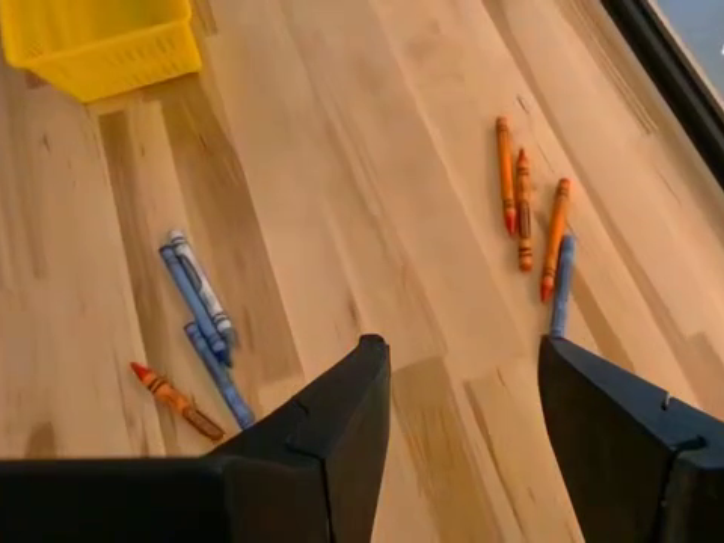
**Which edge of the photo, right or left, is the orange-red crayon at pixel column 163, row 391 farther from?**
right

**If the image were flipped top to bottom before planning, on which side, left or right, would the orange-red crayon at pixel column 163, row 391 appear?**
left

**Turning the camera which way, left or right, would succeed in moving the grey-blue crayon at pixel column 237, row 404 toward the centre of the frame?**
left

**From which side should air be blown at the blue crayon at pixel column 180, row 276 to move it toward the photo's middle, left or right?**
left

